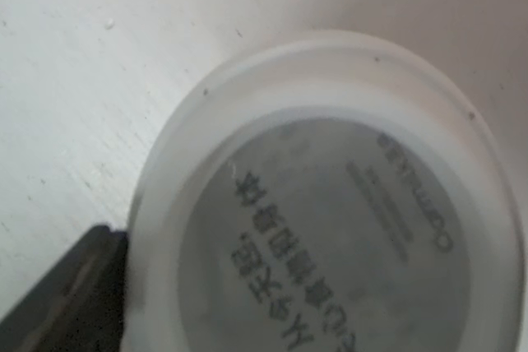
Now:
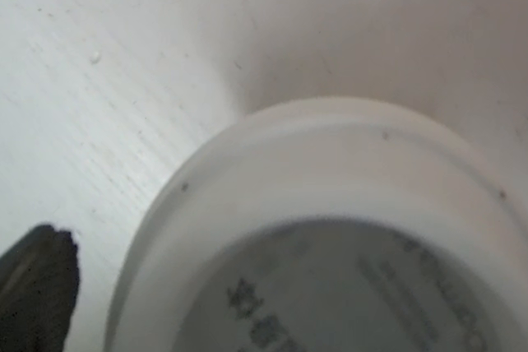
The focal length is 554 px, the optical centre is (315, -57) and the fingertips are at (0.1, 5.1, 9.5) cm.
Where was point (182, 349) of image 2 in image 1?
[192, 231]
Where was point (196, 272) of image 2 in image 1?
[206, 157]
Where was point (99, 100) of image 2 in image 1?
[112, 63]
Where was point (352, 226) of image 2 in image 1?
[345, 126]
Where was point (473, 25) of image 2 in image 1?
[453, 3]
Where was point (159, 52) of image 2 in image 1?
[167, 20]
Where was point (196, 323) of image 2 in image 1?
[205, 208]
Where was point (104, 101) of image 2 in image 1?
[116, 64]
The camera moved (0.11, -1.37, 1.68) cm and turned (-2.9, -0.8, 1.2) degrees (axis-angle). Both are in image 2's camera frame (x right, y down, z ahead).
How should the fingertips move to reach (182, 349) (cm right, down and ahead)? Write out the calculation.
Same point in image 1: (192, 231)
Lens distortion: small
Corrected for the turn = (192, 231) rotated by (2.9, 0.8, -1.2) degrees = (209, 198)
Disparity in y = 198 - 349 = -151 px
Pixels from centre = 198 - (-57) = 255 px
Depth = (focal length * move down - pixels from centre * move ahead) / disparity = (554 * (-1.37) - 255 * 1.68) / (-151) = (-758.98 - 428.4) / (-151) = -1187.38 / (-151) = 7.9 cm
Right of the camera: about -1.9 cm
Down from the camera: about 5.4 cm
From the fingertips = (right, down, depth) - fingertips = (-1.9, 5.4, 7.9) - (0.1, 5.1, 9.5) = (-2.0, 0.3, -1.6) cm
Would the fingertips close on that exact spot? yes
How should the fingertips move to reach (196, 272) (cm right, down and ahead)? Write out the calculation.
Same point in image 1: (206, 157)
Lens distortion: small
Corrected for the turn = (206, 157) rotated by (2.9, 0.8, -1.2) degrees = (220, 127)
Disparity in y = 127 - 272 = -145 px
Pixels from centre = 127 - (-57) = 184 px
Depth = (focal length * move down - pixels from centre * move ahead) / disparity = (554 * (-1.37) - 184 * 1.68) / (-145) = (-758.98 - 309.12) / (-145) = -1068.1 / (-145) = 7.4 cm
Right of the camera: about -1.6 cm
Down from the camera: about 4.1 cm
From the fingertips = (right, down, depth) - fingertips = (-1.6, 4.1, 7.4) - (0.1, 5.1, 9.5) = (-1.7, -1.0, -2.1) cm
Would the fingertips close on that exact spot? no
